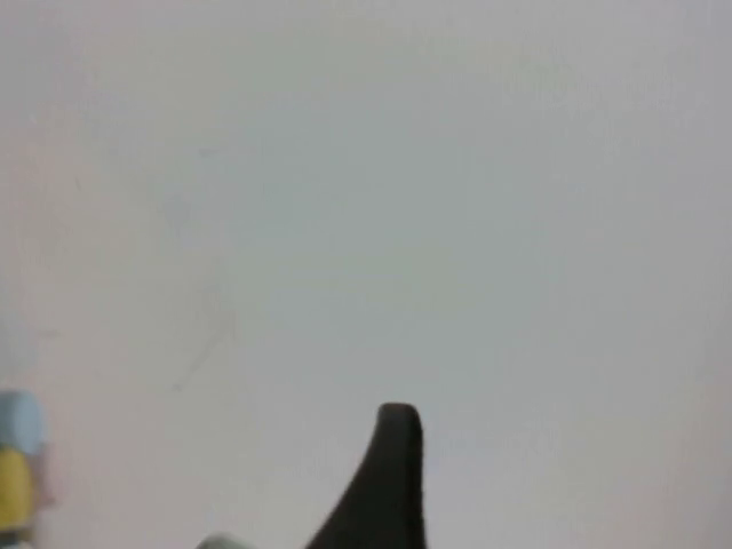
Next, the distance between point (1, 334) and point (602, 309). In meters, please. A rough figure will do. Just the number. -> 0.51
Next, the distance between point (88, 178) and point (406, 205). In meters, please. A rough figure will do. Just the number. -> 0.26
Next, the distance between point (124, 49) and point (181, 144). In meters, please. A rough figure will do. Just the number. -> 0.09
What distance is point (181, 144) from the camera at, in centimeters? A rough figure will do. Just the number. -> 57
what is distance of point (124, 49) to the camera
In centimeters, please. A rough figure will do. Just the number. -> 56
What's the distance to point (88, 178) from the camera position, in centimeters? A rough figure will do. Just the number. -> 58
